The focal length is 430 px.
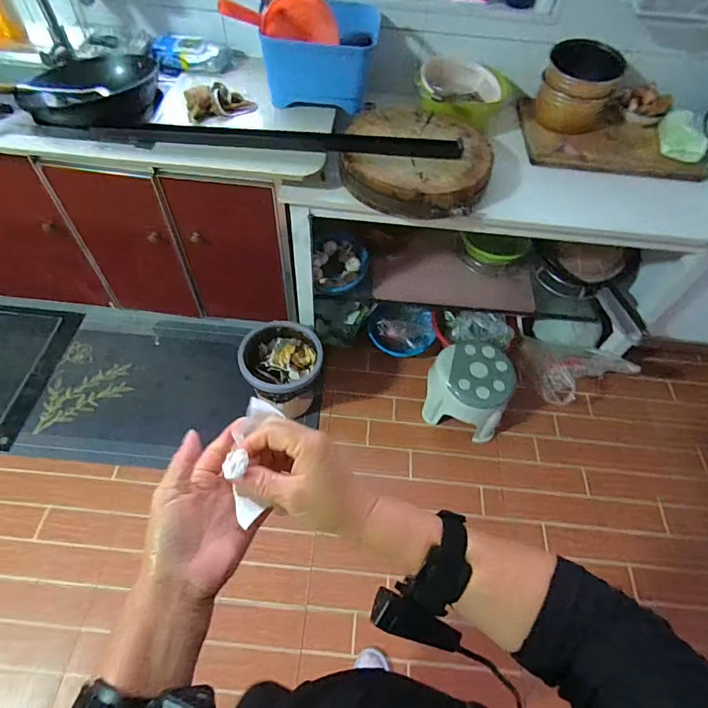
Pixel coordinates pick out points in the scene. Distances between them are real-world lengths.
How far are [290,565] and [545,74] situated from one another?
1.600m

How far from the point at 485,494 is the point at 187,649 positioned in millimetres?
1305

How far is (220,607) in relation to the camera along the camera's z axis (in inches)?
47.21

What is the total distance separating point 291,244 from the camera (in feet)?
4.165

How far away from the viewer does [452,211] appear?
1.067 meters

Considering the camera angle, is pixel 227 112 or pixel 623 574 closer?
pixel 227 112

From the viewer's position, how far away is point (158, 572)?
30.9cm

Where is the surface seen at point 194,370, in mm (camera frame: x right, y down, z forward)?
(-613, 64, 1670)

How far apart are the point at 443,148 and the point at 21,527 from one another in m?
1.628

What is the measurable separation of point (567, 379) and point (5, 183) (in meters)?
1.891

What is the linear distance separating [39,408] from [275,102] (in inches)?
51.41

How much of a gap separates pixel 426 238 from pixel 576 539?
1.204m

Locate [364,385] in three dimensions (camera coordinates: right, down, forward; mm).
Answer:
(40, 117, 1619)

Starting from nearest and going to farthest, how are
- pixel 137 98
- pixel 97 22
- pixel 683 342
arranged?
pixel 137 98 → pixel 97 22 → pixel 683 342

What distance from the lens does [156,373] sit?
1.635 meters

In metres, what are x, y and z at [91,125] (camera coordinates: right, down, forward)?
(-0.651, -0.567, 1.075)

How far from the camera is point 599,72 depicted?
1236 millimetres

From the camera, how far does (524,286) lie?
1.656 m

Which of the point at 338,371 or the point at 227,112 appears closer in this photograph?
the point at 227,112

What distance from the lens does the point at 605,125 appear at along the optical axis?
4.252 ft

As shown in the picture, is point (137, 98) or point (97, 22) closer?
point (137, 98)

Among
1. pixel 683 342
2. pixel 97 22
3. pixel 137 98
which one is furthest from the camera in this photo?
pixel 683 342

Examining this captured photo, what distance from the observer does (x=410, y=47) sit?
1367 millimetres
